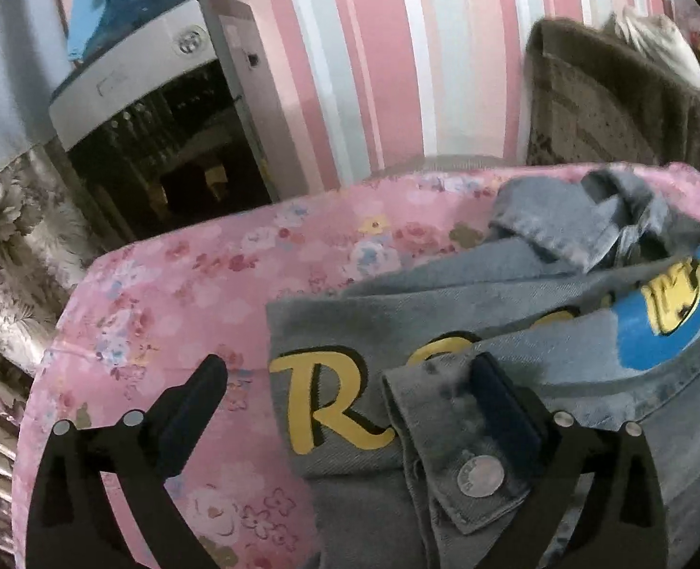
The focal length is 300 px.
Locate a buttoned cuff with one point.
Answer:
(460, 452)

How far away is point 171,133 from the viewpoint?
34.7 centimetres

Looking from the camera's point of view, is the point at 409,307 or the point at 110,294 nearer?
the point at 409,307

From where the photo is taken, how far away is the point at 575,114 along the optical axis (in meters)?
0.437

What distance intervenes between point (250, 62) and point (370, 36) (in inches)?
11.42

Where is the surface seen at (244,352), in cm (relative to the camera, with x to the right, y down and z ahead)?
(-6.7, 4.4, 17.9)

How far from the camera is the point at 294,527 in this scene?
0.342ft

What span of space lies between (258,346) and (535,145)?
86.8 centimetres

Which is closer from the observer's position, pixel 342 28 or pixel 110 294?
pixel 110 294

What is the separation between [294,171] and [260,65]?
296 mm

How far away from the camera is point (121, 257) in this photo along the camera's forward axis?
30.2cm

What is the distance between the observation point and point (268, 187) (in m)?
0.458

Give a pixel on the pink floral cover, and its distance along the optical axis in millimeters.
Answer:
[162, 303], 225 millimeters

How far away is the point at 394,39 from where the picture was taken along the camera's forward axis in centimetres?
49.1

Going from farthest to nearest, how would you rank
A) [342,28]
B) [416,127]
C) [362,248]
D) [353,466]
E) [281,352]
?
[416,127]
[342,28]
[362,248]
[281,352]
[353,466]

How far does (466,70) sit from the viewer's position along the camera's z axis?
0.538 meters

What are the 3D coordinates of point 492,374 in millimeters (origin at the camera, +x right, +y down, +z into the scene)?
(48, 30, 87)

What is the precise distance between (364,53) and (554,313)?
2.214ft

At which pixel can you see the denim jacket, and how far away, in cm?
(561, 390), 9.4 cm

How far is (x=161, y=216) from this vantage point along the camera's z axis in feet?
1.615
